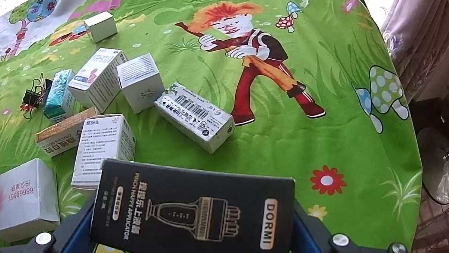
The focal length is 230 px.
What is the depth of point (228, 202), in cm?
8.4
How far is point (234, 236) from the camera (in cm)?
7.8
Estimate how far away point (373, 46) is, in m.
0.184
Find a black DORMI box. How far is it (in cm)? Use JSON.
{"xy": [193, 217], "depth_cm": 8.3}
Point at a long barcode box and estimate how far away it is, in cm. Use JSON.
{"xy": [193, 115], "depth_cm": 20.1}
